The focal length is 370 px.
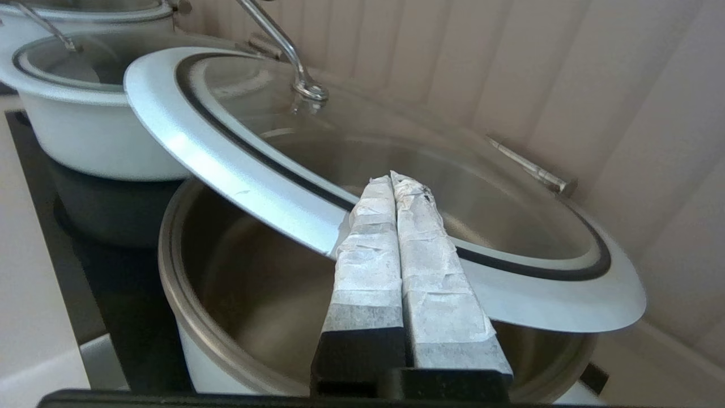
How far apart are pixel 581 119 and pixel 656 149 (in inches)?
2.37

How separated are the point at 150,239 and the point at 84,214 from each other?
9.1 cm

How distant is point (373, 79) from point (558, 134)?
250 millimetres

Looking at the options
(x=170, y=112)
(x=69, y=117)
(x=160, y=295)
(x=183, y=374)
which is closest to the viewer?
(x=170, y=112)

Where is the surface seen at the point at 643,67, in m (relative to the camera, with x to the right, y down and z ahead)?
(0.214, -0.107, 0.271)

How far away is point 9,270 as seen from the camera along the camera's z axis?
314mm

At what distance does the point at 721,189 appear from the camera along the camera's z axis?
25.3cm

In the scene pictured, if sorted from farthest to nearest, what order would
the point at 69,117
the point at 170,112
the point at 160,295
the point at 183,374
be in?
the point at 69,117 > the point at 160,295 > the point at 183,374 > the point at 170,112

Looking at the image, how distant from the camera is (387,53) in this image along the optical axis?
0.454 meters

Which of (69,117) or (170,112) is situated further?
(69,117)

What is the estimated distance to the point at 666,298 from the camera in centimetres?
29.1

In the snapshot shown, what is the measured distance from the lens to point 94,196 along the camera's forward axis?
0.414m

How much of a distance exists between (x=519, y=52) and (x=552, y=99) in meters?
0.056

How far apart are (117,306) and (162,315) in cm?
4.0

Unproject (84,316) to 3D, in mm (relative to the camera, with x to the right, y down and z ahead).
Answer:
(-226, 88, 285)

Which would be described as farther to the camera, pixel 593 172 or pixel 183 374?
pixel 593 172

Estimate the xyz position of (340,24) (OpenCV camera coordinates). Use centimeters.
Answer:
(-3.5, -25.7, 50.5)

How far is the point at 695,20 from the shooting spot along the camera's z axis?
0.806 feet

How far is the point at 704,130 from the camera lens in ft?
0.832

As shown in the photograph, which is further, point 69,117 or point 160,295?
point 69,117

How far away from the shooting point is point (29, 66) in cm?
40.6

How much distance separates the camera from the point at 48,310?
0.285 meters

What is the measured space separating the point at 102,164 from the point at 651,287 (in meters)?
0.575
